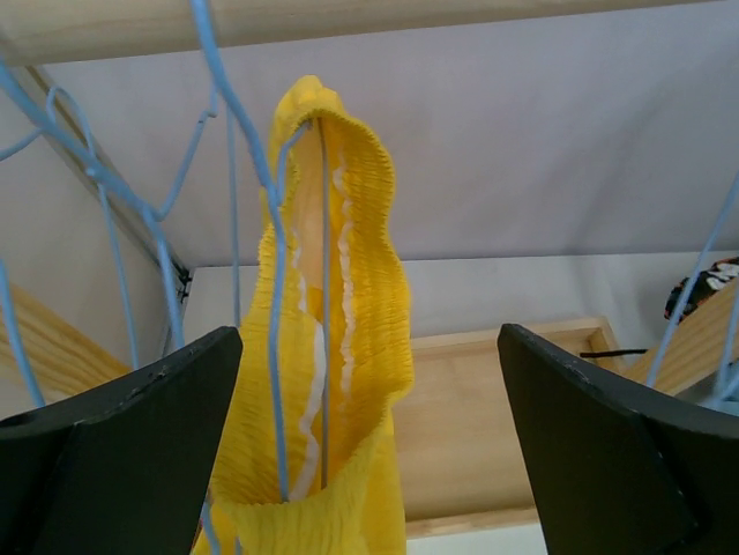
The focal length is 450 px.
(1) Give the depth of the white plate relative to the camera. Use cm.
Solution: can't see any white plate
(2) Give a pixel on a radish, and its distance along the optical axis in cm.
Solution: not visible
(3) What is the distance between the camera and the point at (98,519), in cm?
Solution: 7.3
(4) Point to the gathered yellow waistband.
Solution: (348,335)
